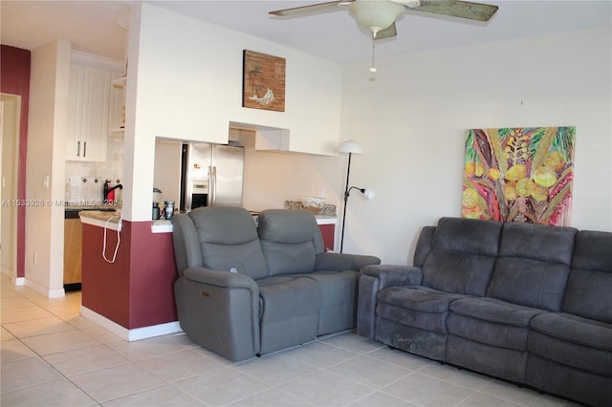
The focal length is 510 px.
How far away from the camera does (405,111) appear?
4.96 meters

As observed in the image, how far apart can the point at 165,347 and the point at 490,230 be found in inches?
106

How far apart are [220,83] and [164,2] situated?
0.80m

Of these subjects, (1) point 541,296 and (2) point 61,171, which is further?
(2) point 61,171

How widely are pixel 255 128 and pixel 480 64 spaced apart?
7.08ft

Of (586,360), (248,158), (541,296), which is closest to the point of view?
(586,360)

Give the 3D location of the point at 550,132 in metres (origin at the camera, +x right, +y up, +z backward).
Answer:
(1.96, 0.57, -4.06)

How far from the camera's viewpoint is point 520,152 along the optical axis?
420 cm

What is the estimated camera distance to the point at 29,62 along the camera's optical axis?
215 inches

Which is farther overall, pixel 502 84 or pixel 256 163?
pixel 256 163

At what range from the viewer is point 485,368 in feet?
11.2

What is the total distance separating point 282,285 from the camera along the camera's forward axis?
3.82 meters

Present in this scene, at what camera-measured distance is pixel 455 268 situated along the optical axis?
163 inches

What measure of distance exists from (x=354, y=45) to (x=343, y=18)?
778 millimetres

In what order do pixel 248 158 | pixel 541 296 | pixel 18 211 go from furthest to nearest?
1. pixel 248 158
2. pixel 18 211
3. pixel 541 296

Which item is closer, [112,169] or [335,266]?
[335,266]

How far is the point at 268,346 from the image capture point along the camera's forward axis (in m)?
3.63

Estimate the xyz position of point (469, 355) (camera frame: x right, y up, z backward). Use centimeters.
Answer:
(112, -105, -347)

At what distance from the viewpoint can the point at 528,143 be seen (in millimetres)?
4160

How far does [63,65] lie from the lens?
499 cm

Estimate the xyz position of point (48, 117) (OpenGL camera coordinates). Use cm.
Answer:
(-258, 86, -507)

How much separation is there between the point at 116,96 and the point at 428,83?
11.5 feet

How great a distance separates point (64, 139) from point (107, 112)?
0.83 metres
